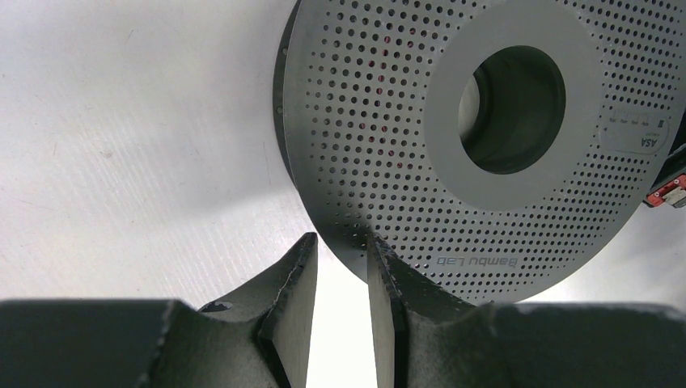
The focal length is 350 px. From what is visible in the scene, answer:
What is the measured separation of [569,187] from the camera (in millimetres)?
174

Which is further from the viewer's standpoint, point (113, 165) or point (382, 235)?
point (113, 165)

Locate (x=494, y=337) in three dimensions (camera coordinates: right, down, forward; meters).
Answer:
(0.013, 0.012, 0.031)

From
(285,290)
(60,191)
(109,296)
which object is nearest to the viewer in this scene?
(285,290)

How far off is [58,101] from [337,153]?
0.459 ft

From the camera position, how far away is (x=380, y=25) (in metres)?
0.128

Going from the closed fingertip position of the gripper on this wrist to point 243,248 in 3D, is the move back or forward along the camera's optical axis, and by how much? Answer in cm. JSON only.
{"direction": "forward", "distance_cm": 5.8}

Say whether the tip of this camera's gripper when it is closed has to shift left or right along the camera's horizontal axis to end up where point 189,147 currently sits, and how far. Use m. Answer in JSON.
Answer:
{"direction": "left", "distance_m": 0.081}

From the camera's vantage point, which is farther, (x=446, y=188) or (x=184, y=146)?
(x=184, y=146)

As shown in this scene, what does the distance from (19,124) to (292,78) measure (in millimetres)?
140

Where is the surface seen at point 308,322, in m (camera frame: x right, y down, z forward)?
(-0.011, 0.038, 0.111)

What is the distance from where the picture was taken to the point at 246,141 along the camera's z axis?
0.191 meters

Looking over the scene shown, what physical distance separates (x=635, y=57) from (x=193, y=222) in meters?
0.240

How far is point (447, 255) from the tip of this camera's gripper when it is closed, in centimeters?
5.4

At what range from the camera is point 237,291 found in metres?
0.085

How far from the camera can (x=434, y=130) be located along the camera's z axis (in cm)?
14.6

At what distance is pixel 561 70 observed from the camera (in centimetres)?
15.2

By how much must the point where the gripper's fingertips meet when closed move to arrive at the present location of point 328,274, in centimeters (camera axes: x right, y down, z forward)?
(-0.9, 2.8, 7.7)

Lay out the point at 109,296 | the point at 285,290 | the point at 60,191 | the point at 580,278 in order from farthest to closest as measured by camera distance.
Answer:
the point at 580,278
the point at 109,296
the point at 60,191
the point at 285,290

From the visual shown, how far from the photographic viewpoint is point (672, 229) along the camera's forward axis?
300 millimetres

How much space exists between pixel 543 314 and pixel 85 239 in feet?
0.719

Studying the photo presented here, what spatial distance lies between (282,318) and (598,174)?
18.3 centimetres

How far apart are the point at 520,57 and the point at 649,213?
231mm

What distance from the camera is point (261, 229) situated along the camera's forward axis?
0.207m

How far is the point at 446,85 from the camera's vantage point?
141mm

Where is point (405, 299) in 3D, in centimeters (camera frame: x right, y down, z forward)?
(1.4, 2.1, 7.7)

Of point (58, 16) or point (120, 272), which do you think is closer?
point (58, 16)
